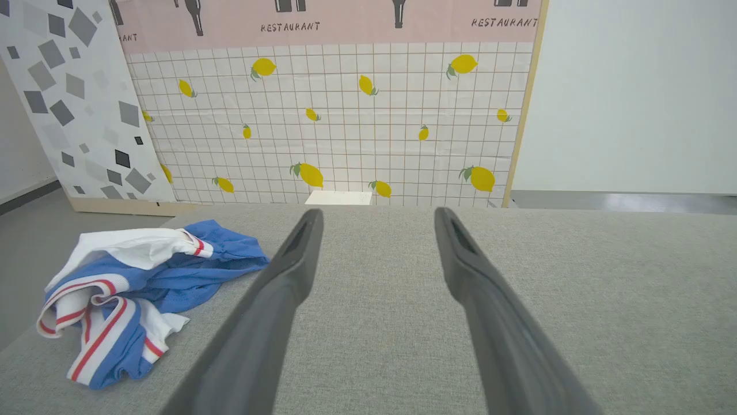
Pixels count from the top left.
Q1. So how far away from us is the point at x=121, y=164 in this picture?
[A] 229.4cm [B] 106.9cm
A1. B

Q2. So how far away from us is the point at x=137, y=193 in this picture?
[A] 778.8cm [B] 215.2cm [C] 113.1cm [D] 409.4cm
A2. C

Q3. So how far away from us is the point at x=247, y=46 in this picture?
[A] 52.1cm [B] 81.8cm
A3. B

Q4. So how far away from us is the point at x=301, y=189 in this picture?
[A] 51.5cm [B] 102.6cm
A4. B

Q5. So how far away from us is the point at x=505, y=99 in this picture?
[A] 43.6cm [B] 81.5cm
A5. B

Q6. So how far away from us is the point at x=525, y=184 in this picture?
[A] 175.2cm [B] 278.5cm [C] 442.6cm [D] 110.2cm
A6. D

